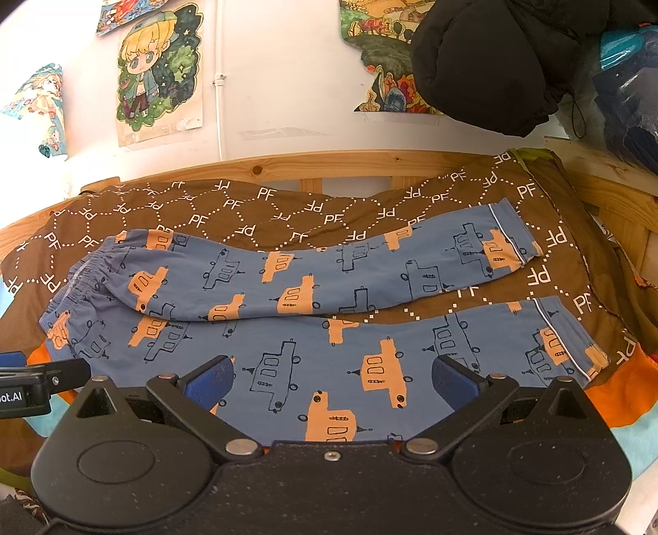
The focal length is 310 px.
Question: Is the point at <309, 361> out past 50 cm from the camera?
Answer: Nope

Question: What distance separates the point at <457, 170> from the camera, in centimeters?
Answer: 55.3

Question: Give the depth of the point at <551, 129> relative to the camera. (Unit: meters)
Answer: 0.553

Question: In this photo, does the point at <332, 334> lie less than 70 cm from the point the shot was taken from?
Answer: Yep

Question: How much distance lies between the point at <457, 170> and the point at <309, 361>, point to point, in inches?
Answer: 18.5

